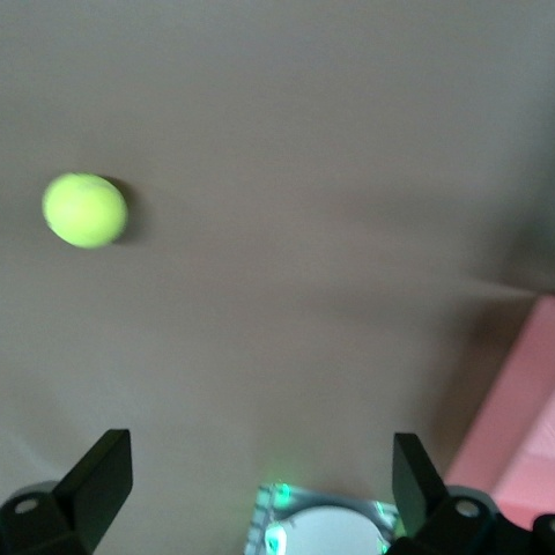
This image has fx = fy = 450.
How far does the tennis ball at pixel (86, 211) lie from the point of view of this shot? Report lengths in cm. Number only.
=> 37.9
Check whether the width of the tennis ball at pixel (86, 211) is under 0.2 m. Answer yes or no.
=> Yes.
